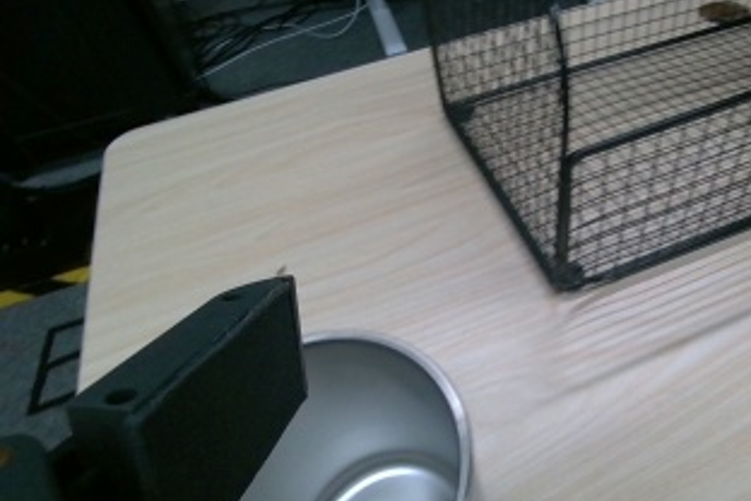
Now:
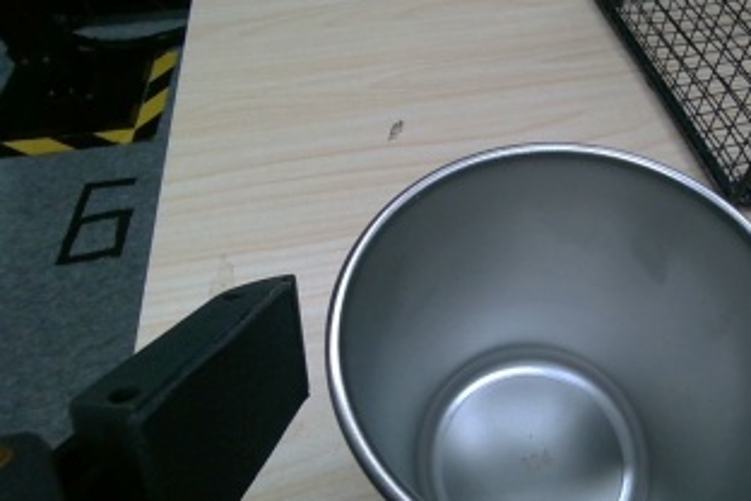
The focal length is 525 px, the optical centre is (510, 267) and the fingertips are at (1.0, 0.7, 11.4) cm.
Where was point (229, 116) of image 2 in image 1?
[138, 291]
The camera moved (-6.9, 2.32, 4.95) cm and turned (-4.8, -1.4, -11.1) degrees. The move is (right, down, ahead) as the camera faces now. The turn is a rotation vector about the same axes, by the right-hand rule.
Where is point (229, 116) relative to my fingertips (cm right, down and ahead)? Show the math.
In image 1: (138, 291)
Lens distortion: small
With the camera's turn undone = (138, 291) rotated by (4.8, 1.4, 11.1) degrees = (161, 177)
Parallax in x = 161 - 229 = -68 px
Pixels from centre = 161 - 510 = -349 px
Depth = (focal length * move right - pixels from centre * move ahead) / parallax = (525 * (-6.9) - (-349) * 4.95) / (-68) = (-3622.5 - (-1727.55)) / (-68) = -1894.95 / (-68) = 27.9 cm
Right of the camera: about -15.1 cm
Down from the camera: about -8.1 cm
Offset = (right, down, depth) - fingertips = (-15.1, -8.1, 27.9) - (1.0, 0.7, 11.4) = (-16.1, -8.8, 16.5) cm
If I closed now, would that point be between the fingertips? no
